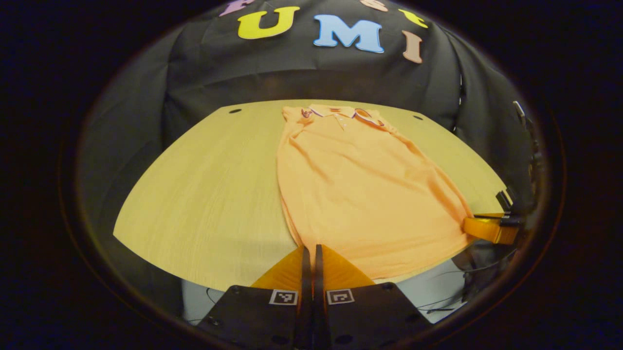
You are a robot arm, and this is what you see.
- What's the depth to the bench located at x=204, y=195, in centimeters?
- 21.3 cm
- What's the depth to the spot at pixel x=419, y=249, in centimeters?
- 14.7 cm
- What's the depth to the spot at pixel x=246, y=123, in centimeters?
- 44.5 cm
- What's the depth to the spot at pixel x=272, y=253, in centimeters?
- 15.5 cm
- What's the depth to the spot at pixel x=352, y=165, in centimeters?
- 27.8 cm
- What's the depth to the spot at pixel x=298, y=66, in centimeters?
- 58.4 cm
